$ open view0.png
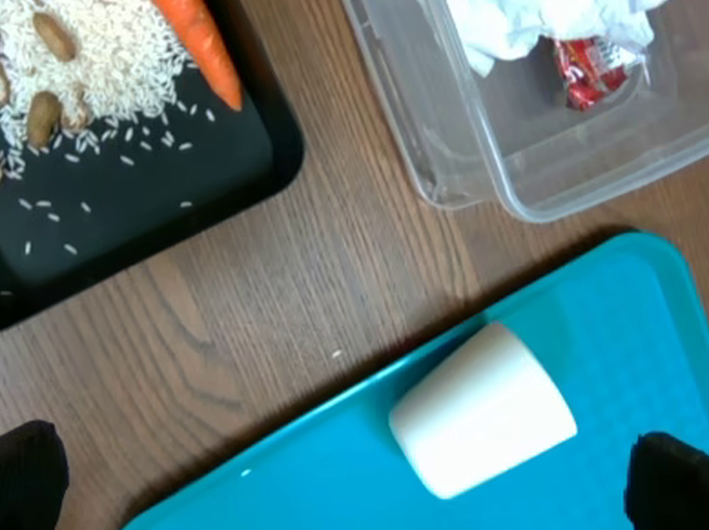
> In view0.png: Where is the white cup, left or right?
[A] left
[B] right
[B] right
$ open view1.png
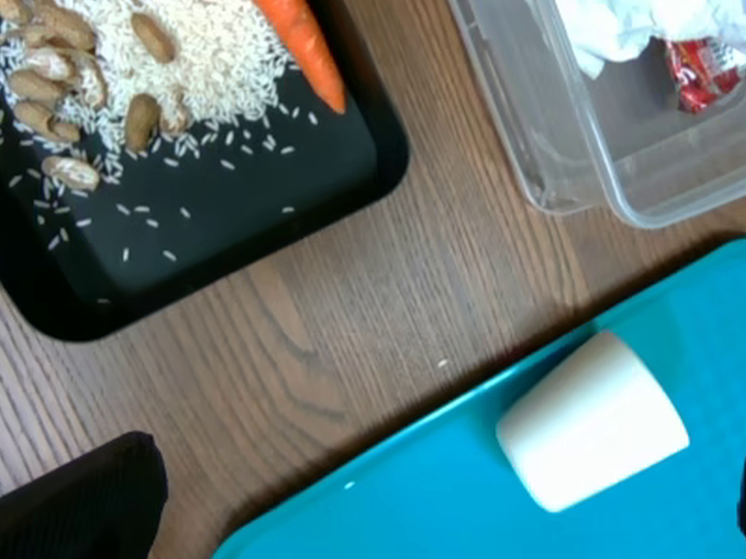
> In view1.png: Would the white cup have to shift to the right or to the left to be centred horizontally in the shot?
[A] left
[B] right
[A] left
